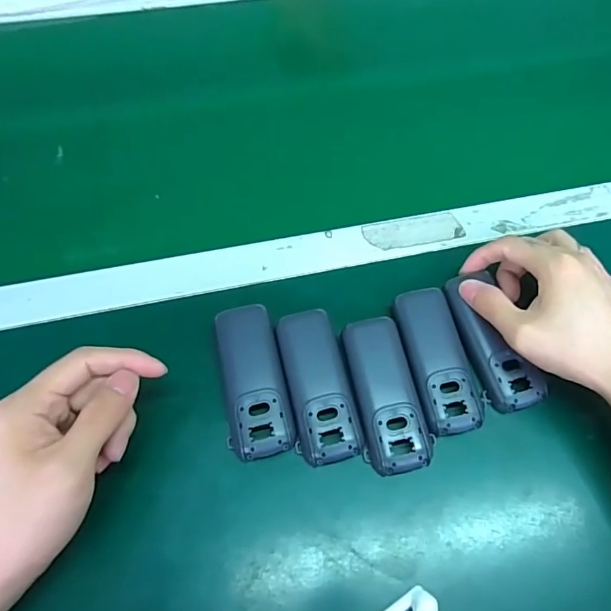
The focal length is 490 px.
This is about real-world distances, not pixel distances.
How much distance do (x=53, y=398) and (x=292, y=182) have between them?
29.63 inches

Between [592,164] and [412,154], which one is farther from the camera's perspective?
[412,154]

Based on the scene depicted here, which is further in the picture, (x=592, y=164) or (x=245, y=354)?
(x=592, y=164)

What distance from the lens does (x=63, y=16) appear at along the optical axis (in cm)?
61.0

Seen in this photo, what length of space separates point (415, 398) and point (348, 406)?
1.86 inches

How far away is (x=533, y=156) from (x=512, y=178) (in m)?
0.058

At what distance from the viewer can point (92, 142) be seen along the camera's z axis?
0.810m

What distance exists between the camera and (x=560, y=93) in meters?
0.834

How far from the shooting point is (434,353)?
35.3 centimetres

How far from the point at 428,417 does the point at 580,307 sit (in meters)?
0.124

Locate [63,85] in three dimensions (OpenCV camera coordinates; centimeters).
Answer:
(-34.3, -31.7, 71.6)

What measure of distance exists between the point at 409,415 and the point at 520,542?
0.338 feet

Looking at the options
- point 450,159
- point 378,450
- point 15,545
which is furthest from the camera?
point 450,159

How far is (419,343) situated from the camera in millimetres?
358

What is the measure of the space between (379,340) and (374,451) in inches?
3.05

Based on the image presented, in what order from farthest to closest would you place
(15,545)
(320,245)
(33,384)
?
(320,245) → (33,384) → (15,545)

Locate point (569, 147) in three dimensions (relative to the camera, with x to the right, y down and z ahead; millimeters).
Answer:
(498, -295, 867)

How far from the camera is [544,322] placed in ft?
1.015

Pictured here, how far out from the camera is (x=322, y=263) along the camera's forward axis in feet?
1.359

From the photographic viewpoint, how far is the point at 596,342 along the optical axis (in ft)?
0.982

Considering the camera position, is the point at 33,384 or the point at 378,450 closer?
the point at 33,384

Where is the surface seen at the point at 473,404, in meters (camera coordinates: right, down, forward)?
(0.117, 0.068, 0.336)

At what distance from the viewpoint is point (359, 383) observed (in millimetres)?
346
